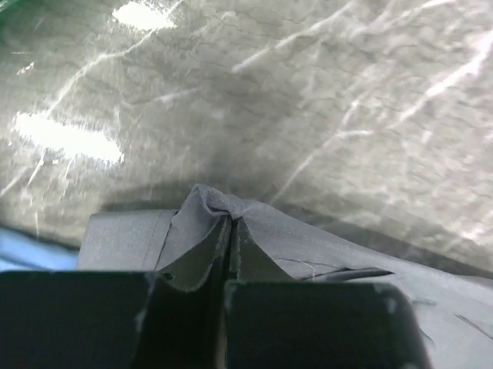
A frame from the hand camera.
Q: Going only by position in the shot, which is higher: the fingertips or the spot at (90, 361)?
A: the fingertips
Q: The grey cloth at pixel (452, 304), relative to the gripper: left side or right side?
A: right
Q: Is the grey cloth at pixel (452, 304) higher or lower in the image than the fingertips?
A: lower
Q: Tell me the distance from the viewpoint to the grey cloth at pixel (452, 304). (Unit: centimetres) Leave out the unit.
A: 28.3
